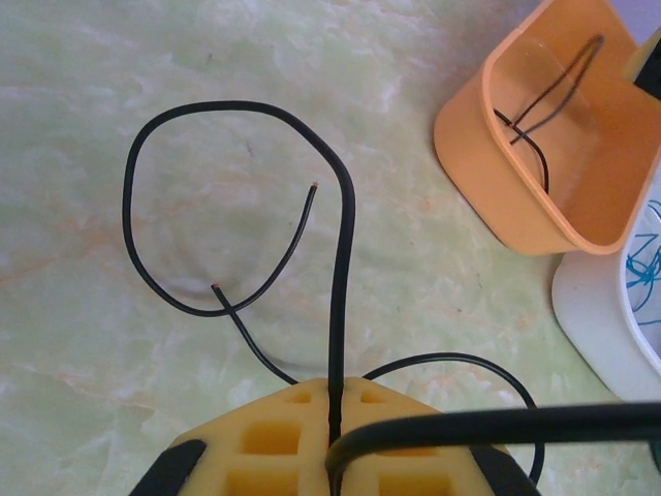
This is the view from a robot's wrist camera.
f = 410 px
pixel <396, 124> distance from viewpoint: 30.0 centimetres
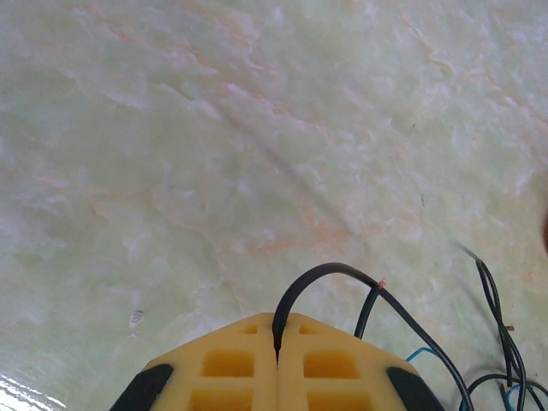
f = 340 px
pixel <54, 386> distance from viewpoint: 16.3 centimetres
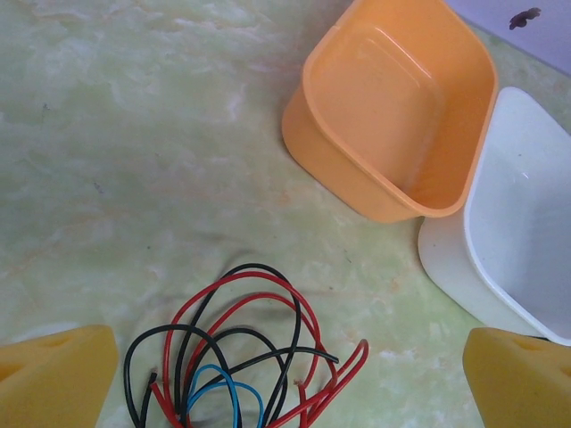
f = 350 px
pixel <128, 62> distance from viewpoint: 25.6 centimetres
